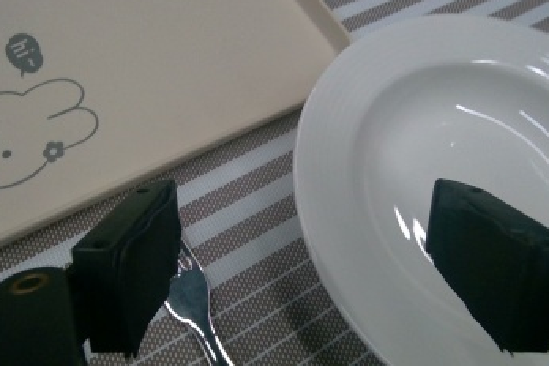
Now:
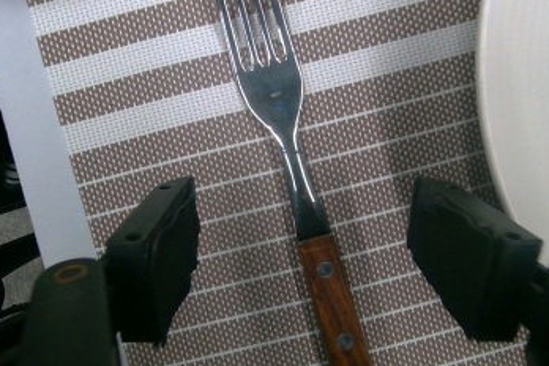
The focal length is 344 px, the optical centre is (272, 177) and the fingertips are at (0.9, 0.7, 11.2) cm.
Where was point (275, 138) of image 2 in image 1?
[195, 329]
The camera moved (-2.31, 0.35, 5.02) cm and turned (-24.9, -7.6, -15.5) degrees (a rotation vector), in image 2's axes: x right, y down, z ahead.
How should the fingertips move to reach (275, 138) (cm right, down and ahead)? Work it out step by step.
Match in image 1: (195, 329)
Lens distortion: small
Corrected for the turn = (195, 329) rotated by (24.9, 7.6, 15.5) degrees = (231, 153)
Shift in x = 231 − 275 = -44 px
Pixels from centre = 231 − 272 = -41 px
Depth = (focal length × move right − pixels from centre × move ahead) / shift = (344 × (-2.31) − (-41) × 5.02) / (-44) = (-794.64 − (-205.82)) / (-44) = -588.82 / (-44) = 13.4 cm
Right of the camera = (x − centre x) × depth / focal length = (275 − 272) × 13.4 / 344 = 0.1 cm
Down from the camera = (y − centre y) × depth / focal length = (138 − 177) × 13.4 / 344 = -1.5 cm
Offset = (right, down, depth) − fingertips = (0.1, -1.5, 13.4) − (0.9, 0.7, 11.2) = (-0.8, -2.2, 2.2) cm
Is that point where the fingertips would close? no
